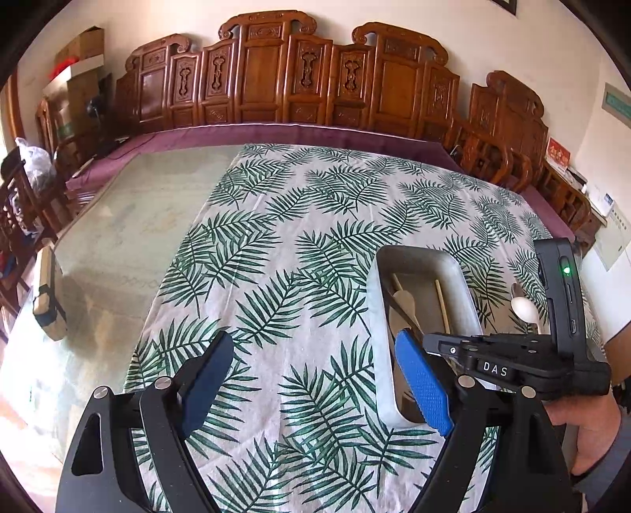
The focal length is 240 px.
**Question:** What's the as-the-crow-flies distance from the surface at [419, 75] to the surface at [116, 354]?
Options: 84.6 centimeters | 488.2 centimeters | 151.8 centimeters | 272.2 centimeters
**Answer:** 151.8 centimeters

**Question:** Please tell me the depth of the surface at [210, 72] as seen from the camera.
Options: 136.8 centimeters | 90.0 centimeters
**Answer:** 90.0 centimeters

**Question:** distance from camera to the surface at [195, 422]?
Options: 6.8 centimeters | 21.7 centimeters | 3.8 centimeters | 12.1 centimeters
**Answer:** 6.8 centimeters

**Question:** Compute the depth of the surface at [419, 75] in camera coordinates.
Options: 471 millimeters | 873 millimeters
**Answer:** 873 millimeters

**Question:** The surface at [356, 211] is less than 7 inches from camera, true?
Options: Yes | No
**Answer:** No

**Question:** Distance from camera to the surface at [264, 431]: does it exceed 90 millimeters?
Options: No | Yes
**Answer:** Yes

